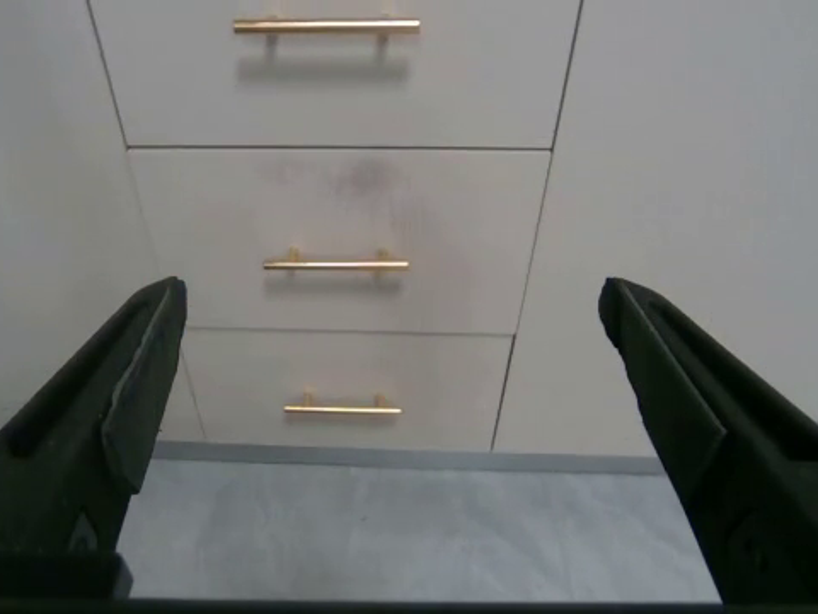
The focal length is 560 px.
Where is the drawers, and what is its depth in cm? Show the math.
Pixel: (341, 222)
Edge pixels: (156, 239), (529, 244)
Apparent size = sqrt((529 - 156)**2 + (244 - 239)**2) = 373 px
Actual size ~ 39.9 cm
Depth = focal length * actual size / apparent size = 560 * 39.9 / 373 = 59.9 cm
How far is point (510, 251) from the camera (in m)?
0.595
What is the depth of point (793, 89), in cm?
47.9
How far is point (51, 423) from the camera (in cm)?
8.7
